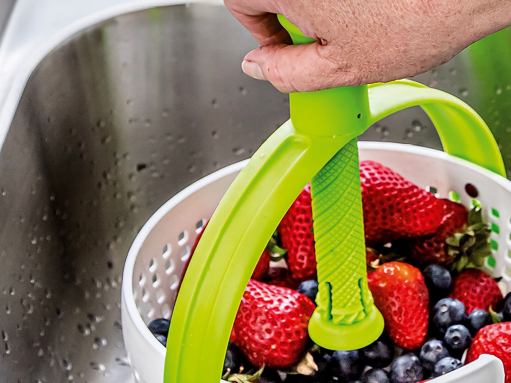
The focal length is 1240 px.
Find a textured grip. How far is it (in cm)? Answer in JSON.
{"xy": [340, 239], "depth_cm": 62.9}
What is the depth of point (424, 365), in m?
0.68
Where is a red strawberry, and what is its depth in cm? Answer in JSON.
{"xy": [299, 236], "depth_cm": 73.2}
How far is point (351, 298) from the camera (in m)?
0.65
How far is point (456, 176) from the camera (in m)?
0.76
